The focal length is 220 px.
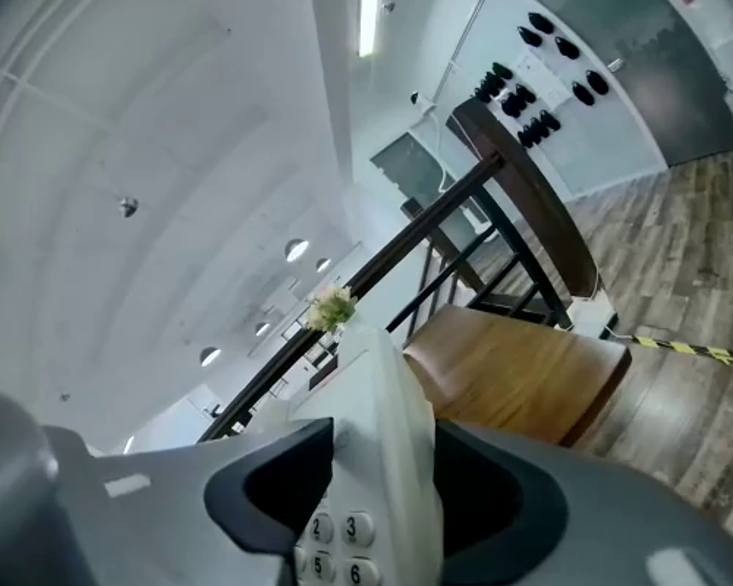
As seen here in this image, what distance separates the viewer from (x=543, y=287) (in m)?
1.009

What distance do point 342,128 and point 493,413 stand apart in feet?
8.808

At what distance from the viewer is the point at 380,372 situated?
102mm

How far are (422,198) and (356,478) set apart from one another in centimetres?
411.8

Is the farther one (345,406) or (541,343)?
(541,343)

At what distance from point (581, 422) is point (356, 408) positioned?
297 millimetres

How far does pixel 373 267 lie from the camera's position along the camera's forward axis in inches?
37.02

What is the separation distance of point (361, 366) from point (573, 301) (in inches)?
68.68

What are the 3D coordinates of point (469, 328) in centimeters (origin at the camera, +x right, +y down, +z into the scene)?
(28.8, 9.8, 57.2)

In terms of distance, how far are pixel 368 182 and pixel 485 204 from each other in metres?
3.104

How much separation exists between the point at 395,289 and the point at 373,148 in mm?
2808

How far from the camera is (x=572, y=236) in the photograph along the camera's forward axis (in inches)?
38.25

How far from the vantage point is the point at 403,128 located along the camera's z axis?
365.2cm

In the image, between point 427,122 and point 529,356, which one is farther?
point 427,122

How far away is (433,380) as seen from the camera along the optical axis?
0.518 metres

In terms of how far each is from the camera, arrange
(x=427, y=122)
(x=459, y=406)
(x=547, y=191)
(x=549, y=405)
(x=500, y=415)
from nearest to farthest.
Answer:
(x=549, y=405)
(x=500, y=415)
(x=459, y=406)
(x=547, y=191)
(x=427, y=122)

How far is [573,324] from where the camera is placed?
1.012 meters

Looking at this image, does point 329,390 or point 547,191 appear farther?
point 547,191

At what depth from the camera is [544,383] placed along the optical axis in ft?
0.854

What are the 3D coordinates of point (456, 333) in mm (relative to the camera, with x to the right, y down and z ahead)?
(267, 118, 614)

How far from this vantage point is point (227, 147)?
293.1 cm

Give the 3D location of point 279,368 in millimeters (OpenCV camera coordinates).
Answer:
(-381, 319, 895)

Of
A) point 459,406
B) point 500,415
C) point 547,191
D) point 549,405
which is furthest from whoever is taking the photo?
point 547,191
